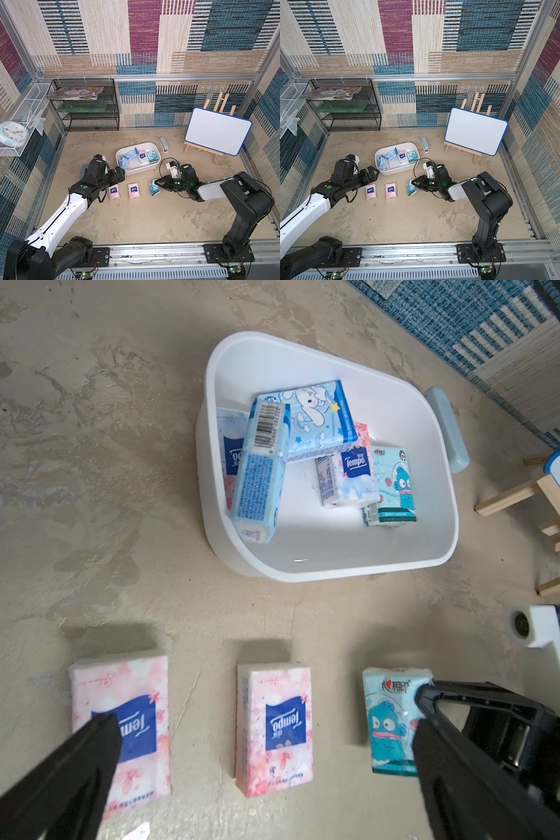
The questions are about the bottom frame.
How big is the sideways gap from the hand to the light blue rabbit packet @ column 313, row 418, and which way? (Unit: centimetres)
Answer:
That's 3.6 centimetres to the right.
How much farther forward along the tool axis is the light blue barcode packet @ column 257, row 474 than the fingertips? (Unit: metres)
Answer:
The light blue barcode packet @ column 257, row 474: 0.119 metres.
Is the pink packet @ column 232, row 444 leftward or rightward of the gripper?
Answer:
The pink packet @ column 232, row 444? left.
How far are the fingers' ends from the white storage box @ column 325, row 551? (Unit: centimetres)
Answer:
Looks like 20.5 centimetres.
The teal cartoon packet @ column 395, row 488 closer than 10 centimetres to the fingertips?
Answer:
no
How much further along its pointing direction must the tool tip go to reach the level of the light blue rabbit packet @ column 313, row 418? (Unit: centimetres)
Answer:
Estimated 21.4 centimetres.
